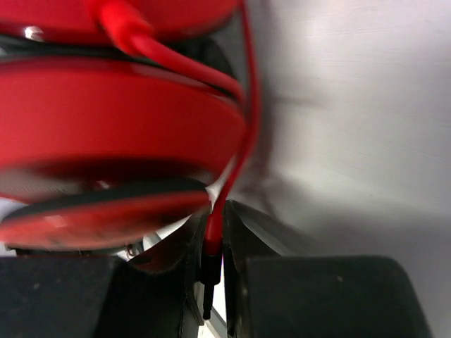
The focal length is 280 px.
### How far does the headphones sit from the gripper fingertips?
approximately 89 mm

